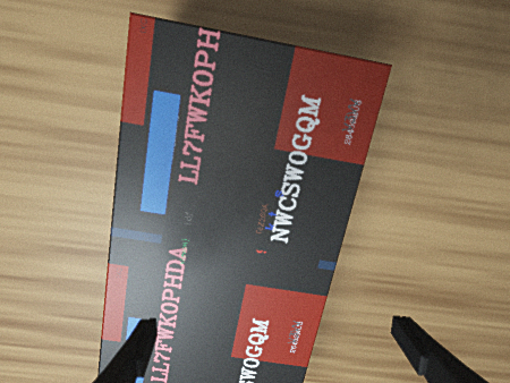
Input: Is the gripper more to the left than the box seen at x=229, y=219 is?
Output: Nope
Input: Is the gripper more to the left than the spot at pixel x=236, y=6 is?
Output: Nope
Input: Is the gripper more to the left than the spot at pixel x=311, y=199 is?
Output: Yep
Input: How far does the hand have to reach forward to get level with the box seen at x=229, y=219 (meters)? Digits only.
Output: 0.026
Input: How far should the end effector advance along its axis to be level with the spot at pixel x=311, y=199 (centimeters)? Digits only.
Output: 2.7
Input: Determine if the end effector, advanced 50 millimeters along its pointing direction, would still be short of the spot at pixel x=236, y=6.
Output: Yep
